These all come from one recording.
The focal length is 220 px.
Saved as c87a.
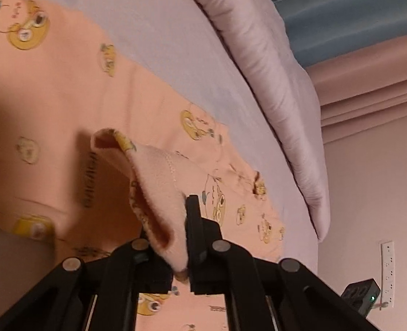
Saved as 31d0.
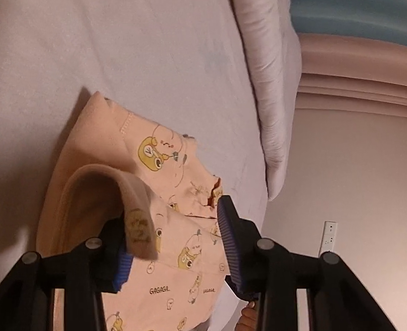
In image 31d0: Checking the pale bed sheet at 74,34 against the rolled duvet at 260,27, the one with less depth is the pale bed sheet.
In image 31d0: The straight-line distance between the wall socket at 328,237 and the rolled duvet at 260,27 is one hundred thirty-six centimetres.
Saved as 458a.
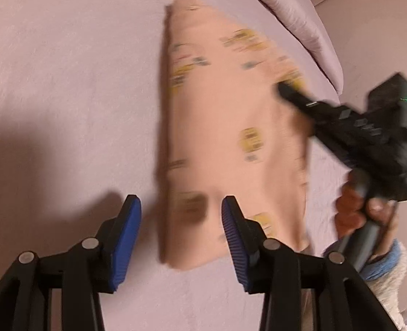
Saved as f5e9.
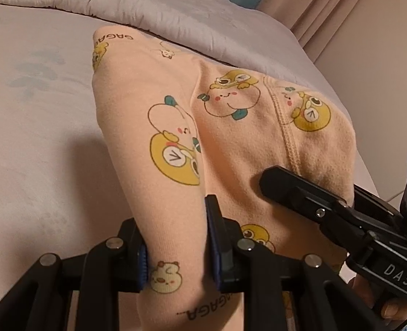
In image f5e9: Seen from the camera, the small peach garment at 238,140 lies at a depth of thirteen centimetres.
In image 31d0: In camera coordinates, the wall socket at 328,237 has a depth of one hundred twenty-five centimetres.
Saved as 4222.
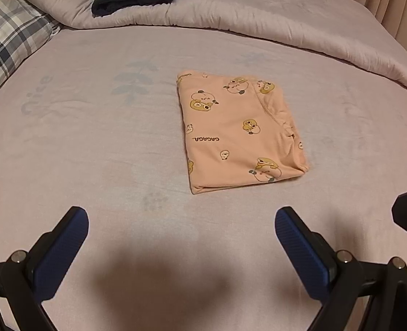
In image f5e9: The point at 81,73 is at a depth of thirty-two centimetres.
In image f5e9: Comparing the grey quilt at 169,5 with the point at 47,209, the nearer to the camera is the point at 47,209.
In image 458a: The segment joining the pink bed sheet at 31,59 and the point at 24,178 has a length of seven centimetres.
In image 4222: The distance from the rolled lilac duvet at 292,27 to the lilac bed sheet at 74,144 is sixty-one centimetres.
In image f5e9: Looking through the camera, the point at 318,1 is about one hundred seven centimetres away.
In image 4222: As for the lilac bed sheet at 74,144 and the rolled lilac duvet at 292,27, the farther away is the rolled lilac duvet.
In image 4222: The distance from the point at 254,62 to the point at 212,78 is sixteen centimetres.
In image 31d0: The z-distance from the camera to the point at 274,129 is sixty-four centimetres.
